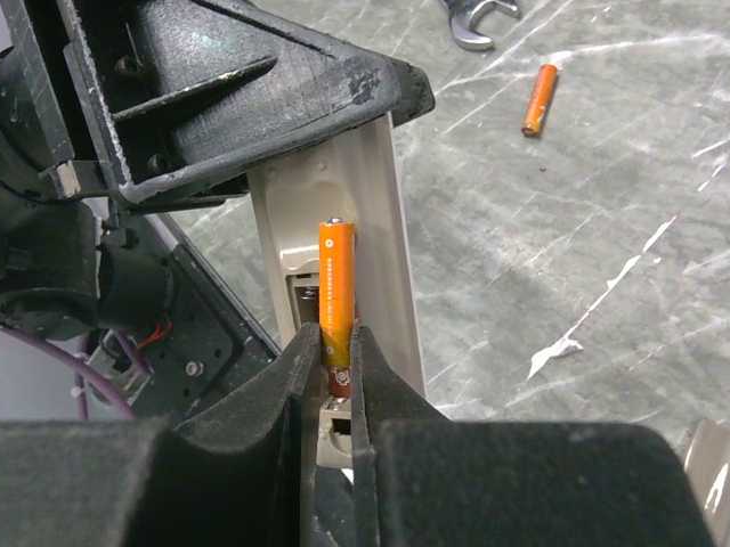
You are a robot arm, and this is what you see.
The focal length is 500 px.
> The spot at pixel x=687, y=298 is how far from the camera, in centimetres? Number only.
25
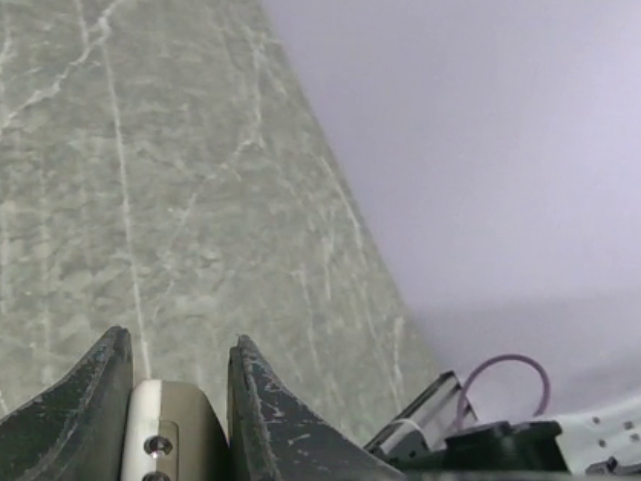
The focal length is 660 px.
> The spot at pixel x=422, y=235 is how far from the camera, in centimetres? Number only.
88
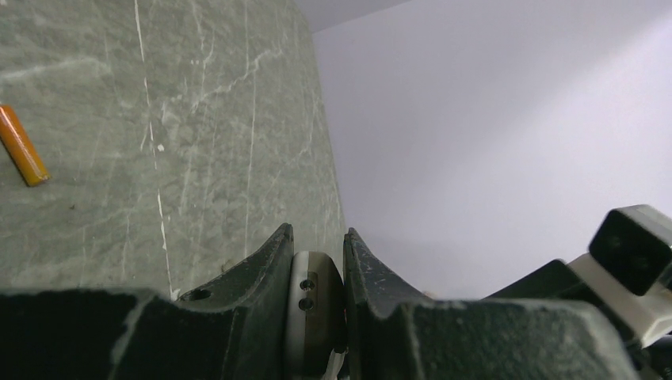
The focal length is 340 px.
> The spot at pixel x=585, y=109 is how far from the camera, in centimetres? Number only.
75
